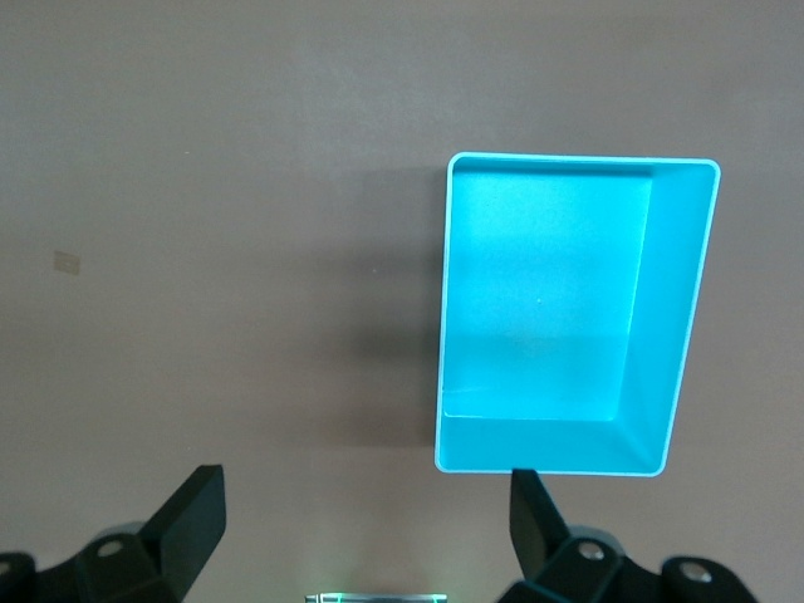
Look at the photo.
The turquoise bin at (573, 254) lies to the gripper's right.
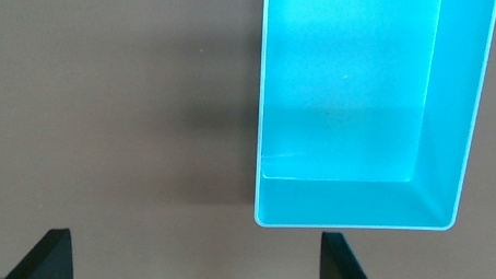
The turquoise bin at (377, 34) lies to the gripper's right.
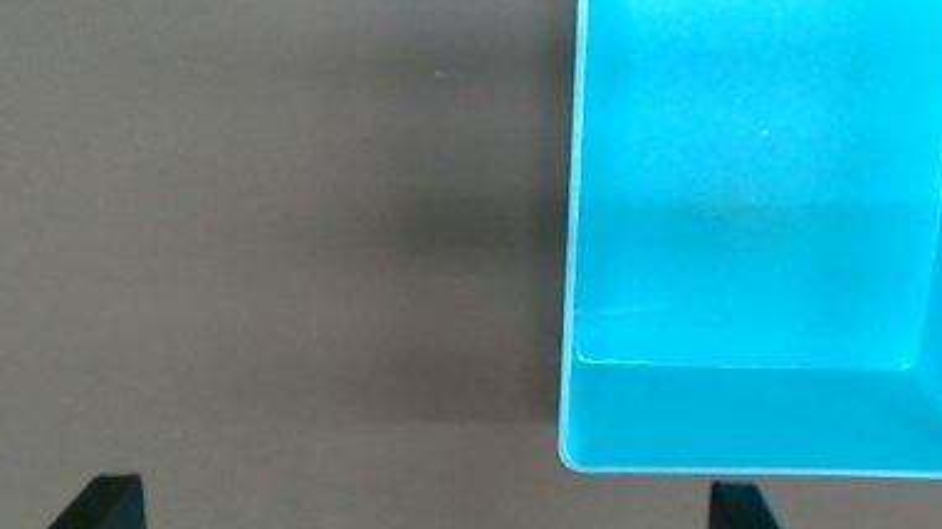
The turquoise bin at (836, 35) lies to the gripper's right.
